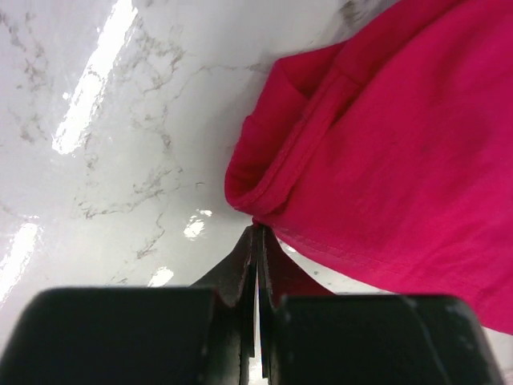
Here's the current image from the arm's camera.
**Given the gripper's current pointing direction, how far ahead of the fingertips is the red cloth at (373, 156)?**
24 mm

**Sideways move to line up with the red cloth, please.**
Right: 53 mm

